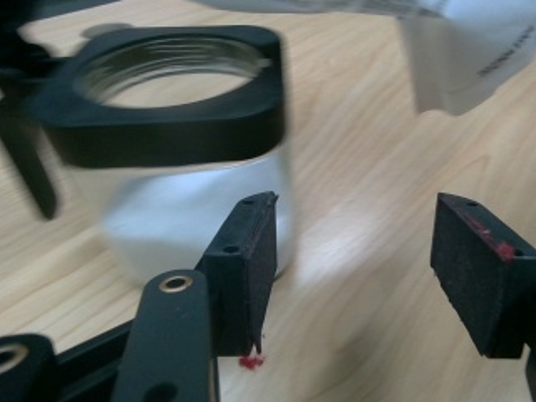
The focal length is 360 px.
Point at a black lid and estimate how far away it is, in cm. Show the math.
Pixel: (226, 128)
Edges: (30, 101), (283, 92)
Apparent size = √((283 - 30)² + (101 - 92)²) = 253 px
Actual size ≈ 7.0 cm
Depth = focal length × actual size / apparent size = 360 × 7.0 / 253 = 10.0 cm
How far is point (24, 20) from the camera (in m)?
0.119
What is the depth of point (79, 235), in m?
0.173
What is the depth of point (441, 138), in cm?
23.4
